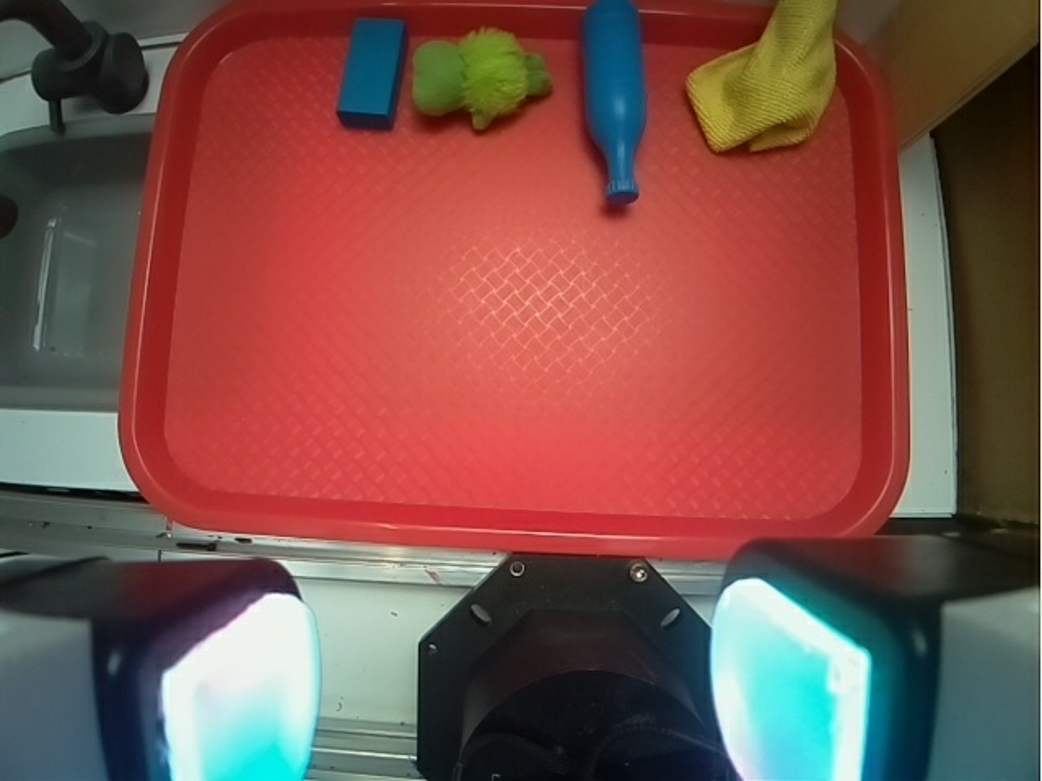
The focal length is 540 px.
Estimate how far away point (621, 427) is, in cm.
27.5
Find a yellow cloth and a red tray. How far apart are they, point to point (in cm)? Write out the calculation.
Yellow cloth: at (769, 88), depth ≈ 25.5 cm
Red tray: at (490, 524), depth ≈ 26.3 cm
Difference in the image plane ≈ 25.7 cm
Depth difference = 26.3 - 25.5 = 0.8 cm
Total distance = √(difference in the image plane² + depth difference²) = √(25.7² + 0.8²) = 25.7 cm
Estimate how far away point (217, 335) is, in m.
0.28
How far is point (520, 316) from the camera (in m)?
0.28
